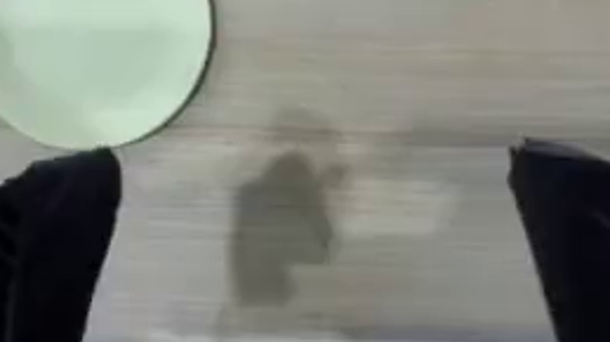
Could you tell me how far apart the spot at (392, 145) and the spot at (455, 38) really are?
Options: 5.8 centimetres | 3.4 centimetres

5.8 centimetres

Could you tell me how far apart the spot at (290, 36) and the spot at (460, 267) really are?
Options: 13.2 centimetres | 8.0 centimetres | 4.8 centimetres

13.2 centimetres

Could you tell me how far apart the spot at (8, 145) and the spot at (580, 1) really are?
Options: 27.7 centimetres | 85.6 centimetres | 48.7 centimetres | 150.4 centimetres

27.7 centimetres

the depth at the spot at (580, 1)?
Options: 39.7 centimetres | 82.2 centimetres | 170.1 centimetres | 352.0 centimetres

39.7 centimetres

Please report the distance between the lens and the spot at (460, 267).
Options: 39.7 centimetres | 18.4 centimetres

39.7 centimetres

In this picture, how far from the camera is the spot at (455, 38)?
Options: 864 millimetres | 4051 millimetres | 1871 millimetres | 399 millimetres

399 millimetres

